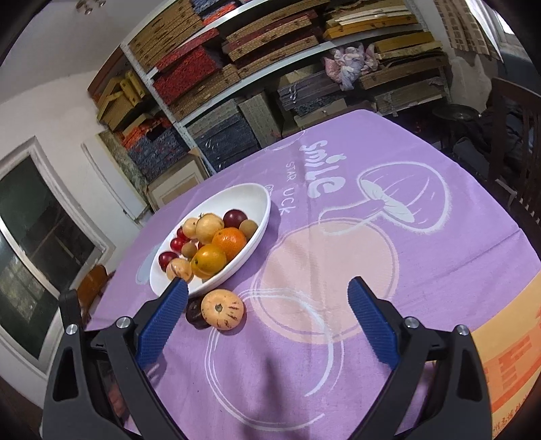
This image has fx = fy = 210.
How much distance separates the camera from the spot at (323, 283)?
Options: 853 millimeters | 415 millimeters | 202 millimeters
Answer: 202 millimeters
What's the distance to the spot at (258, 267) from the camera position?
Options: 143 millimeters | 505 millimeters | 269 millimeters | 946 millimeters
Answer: 269 millimeters
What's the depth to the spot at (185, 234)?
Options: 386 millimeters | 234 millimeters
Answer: 386 millimeters
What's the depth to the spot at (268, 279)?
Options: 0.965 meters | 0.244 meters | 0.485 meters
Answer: 0.244 meters
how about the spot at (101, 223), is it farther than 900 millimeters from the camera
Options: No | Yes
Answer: Yes
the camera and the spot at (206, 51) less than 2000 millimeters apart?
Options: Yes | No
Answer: Yes
